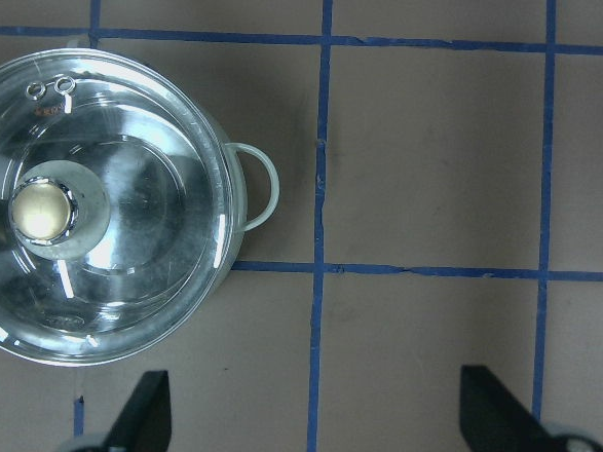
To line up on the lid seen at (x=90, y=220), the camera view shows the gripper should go up.
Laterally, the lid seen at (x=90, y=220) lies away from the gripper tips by 14 centimetres left.
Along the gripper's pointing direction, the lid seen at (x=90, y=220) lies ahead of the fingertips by 17 centimetres.
